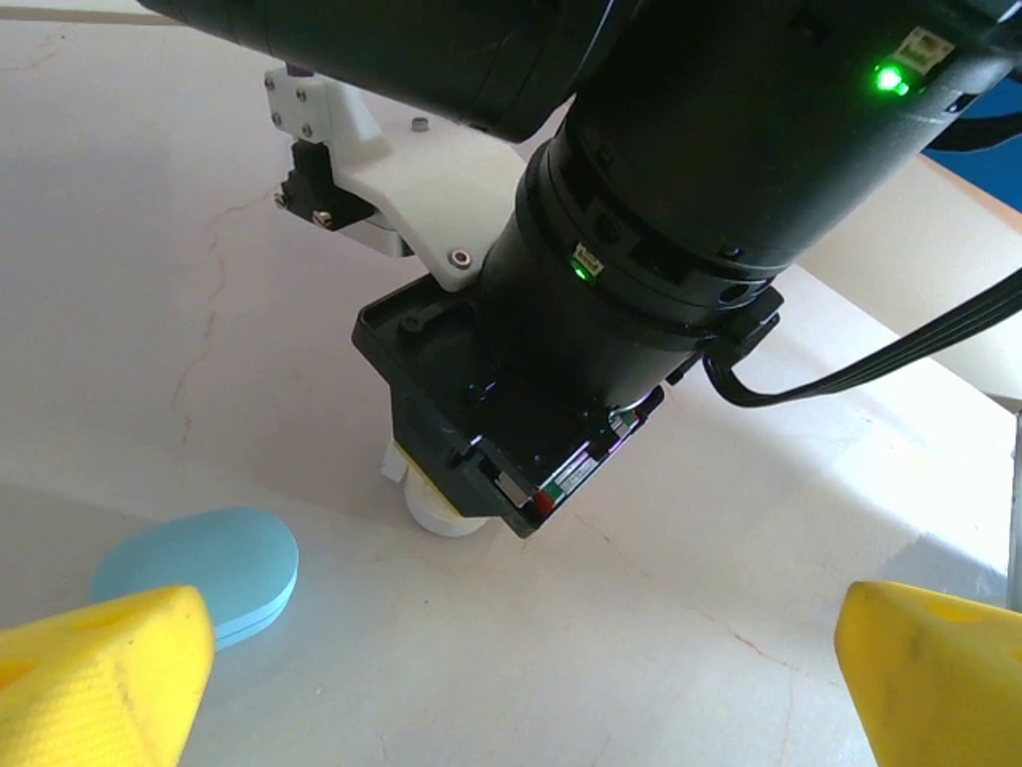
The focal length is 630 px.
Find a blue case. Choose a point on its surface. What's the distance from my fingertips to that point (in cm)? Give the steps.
Where the fingertips would meet: at (522, 616), depth: about 9.4 cm
Blue case: at (208, 566), depth: about 19.3 cm
Ahead = object depth - fingertip depth = 19.3 - 9.4 = 9.9 cm
Right of the fingertips: about -9.5 cm
Down from the fingertips: about 2.2 cm
Distance = sqrt(ahead^2 + right^2 + down^2) = sqrt(9.9^2 + (-9.5)^2 + 2.2^2) = 13.9 cm
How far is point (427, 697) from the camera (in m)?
0.215
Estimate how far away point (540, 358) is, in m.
0.147
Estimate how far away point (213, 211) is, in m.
0.353
